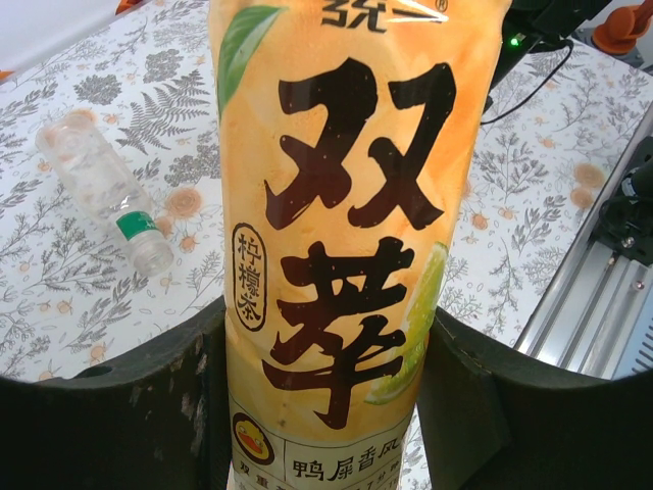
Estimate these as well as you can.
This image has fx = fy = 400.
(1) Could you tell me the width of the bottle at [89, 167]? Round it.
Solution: Around 7 centimetres
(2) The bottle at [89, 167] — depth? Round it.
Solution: Around 46 centimetres
